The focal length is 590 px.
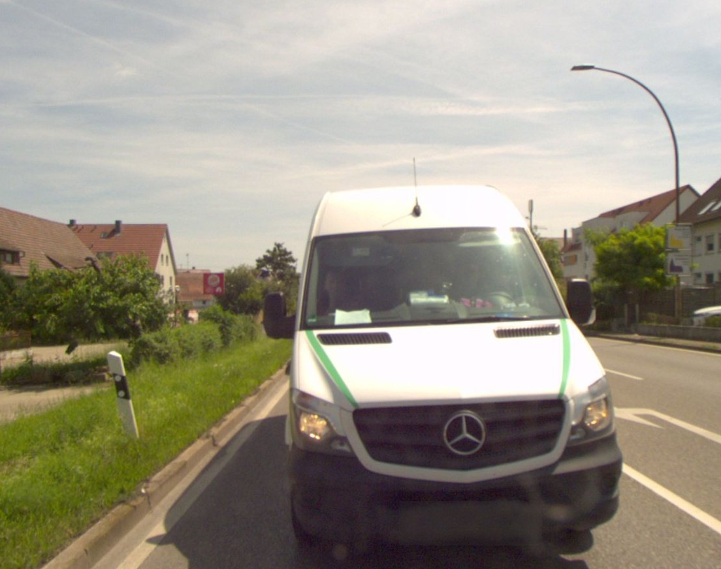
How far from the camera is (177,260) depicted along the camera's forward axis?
76595 mm

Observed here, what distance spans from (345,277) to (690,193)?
67.9 metres

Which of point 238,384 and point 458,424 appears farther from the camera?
point 238,384

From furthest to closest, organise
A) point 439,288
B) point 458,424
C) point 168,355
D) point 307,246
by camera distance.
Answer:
point 168,355 > point 439,288 > point 307,246 > point 458,424

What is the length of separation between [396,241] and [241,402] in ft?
17.4

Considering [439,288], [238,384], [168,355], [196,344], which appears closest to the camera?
[439,288]

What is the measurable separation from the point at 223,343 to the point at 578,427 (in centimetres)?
2056

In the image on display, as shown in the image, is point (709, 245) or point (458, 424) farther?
point (709, 245)

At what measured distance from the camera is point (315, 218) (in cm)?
511

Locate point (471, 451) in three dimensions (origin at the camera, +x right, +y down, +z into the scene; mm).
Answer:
(539, 814, 2851)

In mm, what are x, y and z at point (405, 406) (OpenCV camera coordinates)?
(238, 641, 3091)

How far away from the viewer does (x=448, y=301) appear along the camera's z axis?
5256 mm

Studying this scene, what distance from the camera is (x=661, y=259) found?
2386 centimetres

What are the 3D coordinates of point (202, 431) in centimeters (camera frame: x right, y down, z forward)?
(-190, 178, 708)

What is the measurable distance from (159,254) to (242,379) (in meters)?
62.3

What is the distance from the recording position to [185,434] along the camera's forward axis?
6949 mm

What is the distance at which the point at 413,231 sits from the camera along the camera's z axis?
4.45 meters

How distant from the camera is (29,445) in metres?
7.74

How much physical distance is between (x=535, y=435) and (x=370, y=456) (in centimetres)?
83

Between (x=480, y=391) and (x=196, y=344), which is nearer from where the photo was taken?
(x=480, y=391)

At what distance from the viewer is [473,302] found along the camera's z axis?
484cm

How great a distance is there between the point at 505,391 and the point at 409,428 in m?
0.60

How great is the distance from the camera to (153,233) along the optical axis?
72082mm
